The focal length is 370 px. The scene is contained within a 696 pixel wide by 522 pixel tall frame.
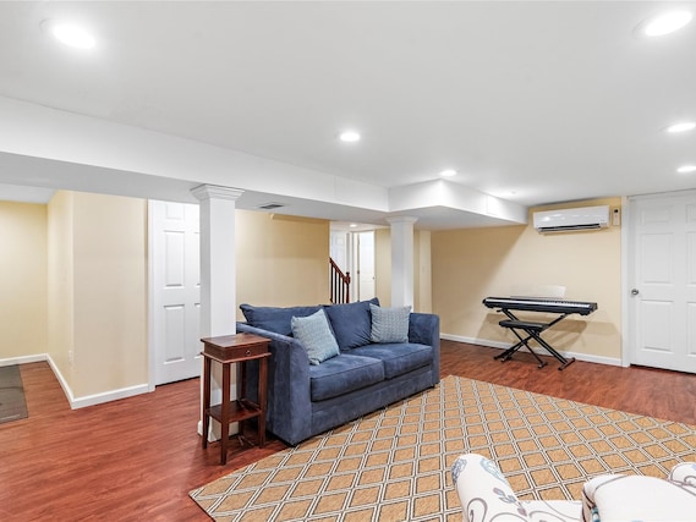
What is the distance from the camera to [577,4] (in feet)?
4.14

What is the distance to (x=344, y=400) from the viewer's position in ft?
9.55

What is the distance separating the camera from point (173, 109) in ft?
6.88

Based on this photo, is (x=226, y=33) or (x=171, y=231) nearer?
(x=226, y=33)

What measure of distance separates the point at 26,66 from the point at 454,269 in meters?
5.90

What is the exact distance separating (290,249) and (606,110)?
12.3 feet

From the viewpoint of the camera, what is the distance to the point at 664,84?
185cm

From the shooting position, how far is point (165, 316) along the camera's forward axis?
13.2 ft

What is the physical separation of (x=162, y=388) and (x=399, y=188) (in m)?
3.34

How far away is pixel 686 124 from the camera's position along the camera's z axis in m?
2.37

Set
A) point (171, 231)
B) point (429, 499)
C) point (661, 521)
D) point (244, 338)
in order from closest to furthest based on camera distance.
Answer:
point (661, 521), point (429, 499), point (244, 338), point (171, 231)

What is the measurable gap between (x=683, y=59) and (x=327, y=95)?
1587mm

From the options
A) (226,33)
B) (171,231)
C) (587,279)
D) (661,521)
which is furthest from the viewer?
(587,279)

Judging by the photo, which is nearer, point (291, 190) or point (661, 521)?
point (661, 521)

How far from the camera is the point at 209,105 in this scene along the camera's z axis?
2.05 metres

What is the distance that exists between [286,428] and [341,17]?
96.9 inches

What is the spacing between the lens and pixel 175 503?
6.53ft

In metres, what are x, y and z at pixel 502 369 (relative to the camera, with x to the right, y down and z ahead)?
(1.92, 1.36, 4.64)

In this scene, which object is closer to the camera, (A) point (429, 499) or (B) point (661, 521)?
(B) point (661, 521)

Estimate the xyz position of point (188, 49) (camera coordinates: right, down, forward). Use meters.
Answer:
(-0.65, -0.87, 1.50)

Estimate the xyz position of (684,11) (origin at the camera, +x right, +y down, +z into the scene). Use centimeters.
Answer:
(117, -87, 130)

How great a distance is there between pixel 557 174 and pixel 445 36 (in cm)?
277

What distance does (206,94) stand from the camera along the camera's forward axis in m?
1.92
